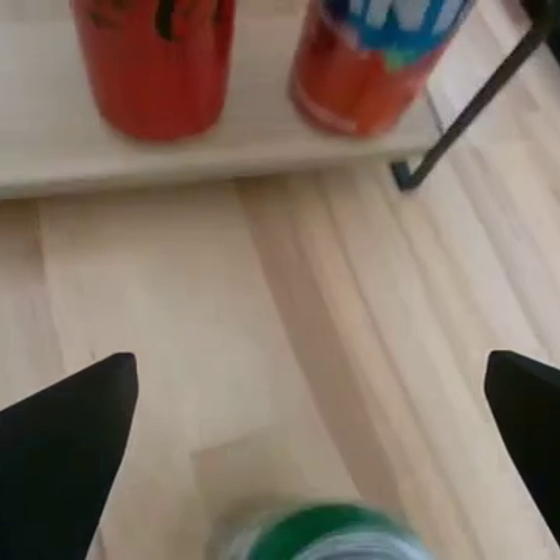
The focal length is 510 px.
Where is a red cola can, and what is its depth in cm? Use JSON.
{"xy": [154, 41], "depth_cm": 18.1}
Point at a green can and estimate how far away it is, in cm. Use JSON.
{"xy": [321, 531], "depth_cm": 12.9}
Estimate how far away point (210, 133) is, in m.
0.253
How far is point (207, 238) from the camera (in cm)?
28.0
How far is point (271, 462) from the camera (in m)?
0.243
